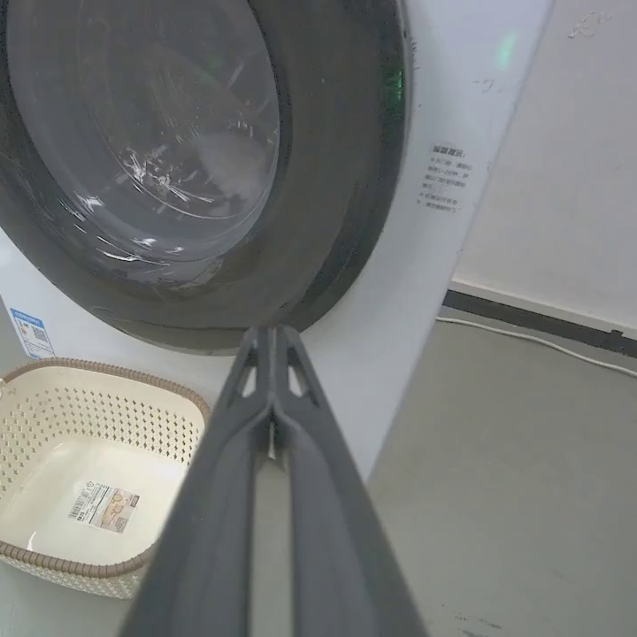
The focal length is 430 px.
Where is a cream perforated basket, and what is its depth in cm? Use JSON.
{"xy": [53, 483], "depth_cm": 60.5}
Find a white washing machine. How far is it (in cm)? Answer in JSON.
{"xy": [222, 153], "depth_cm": 41.1}
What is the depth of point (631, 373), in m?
0.810
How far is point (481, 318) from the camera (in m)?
0.931
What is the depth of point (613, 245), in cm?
75.0
